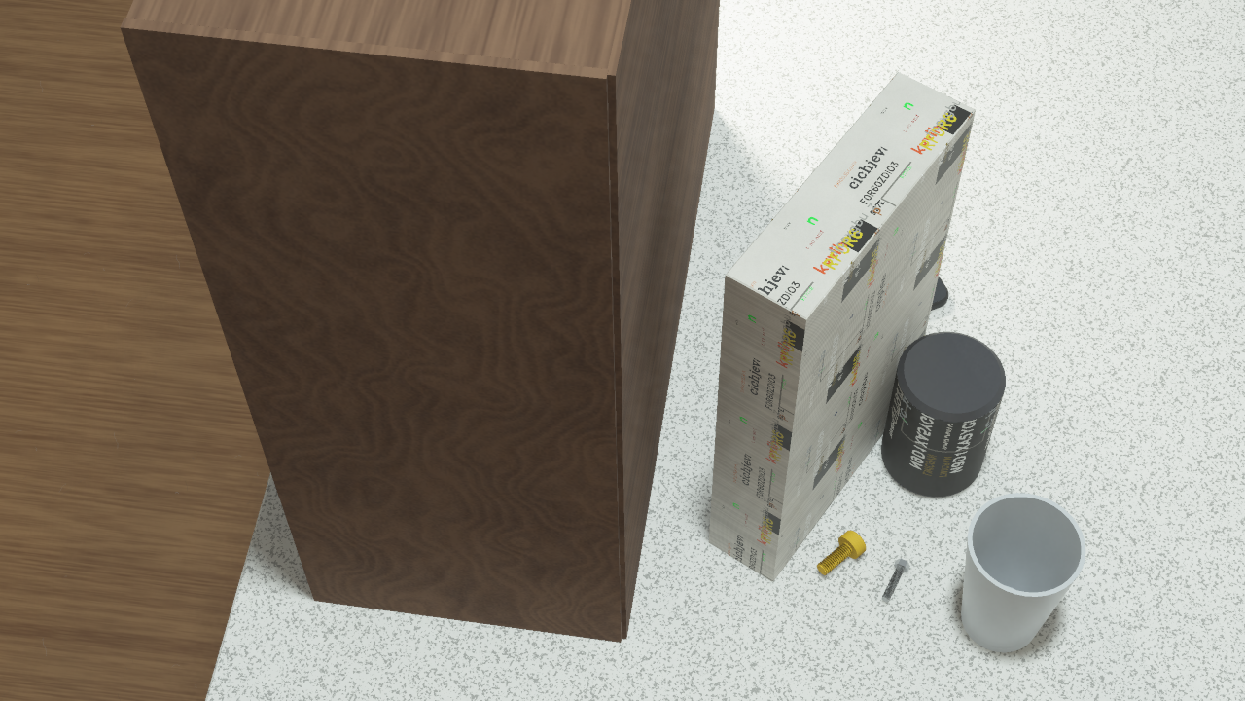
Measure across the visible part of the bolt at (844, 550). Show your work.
True size ≈ 3.7 cm
Edge pixels: (822, 573), (859, 536)
Size in the image = √((859 − 822)² + (573 − 536)²) = 52 px
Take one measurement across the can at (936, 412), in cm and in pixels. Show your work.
True size ≈ 7.1 cm
Edge pixels: (890, 401), (992, 427)
Size in the image = √((992 − 890)² + (427 − 401)²) = 105 px
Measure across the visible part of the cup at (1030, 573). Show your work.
True size ≈ 7.5 cm
Edge pixels: (965, 568), (1076, 578)
Size in the image = √((1076 − 965)² + (578 − 568)²) = 111 px
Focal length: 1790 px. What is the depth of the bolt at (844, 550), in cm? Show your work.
Distance from the camera = focal length × true size ÷ size in the image = 1790 × 3.7 ÷ 52 = 127.4 cm
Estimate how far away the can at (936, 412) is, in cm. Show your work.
Distance from the camera = focal length × true size ÷ size in the image = 1790 × 7.1 ÷ 105 = 121.0 cm
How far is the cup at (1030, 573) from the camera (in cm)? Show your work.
Distance from the camera = focal length × true size ÷ size in the image = 1790 × 7.5 ÷ 111 = 120.9 cm
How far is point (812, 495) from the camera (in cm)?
122.2
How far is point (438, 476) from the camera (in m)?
1.08
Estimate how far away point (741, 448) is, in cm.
114.2
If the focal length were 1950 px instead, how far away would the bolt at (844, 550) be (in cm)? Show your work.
Distance from the camera = focal length × true size ÷ size in the image = 1950 × 3.7 ÷ 52 = 138.8 cm
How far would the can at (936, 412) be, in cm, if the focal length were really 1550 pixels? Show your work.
Distance from the camera = focal length × true size ÷ size in the image = 1550 × 7.1 ÷ 105 = 104.8 cm
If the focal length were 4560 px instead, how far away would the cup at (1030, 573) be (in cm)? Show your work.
Distance from the camera = focal length × true size ÷ size in the image = 4560 × 7.5 ÷ 111 = 308.1 cm
